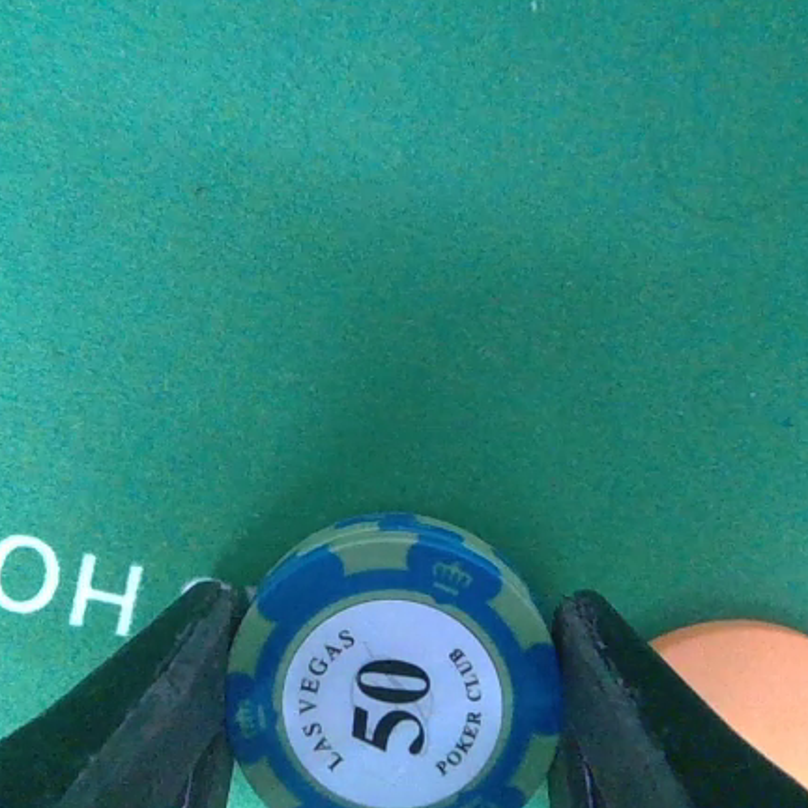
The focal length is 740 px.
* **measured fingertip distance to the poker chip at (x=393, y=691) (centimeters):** 1.2
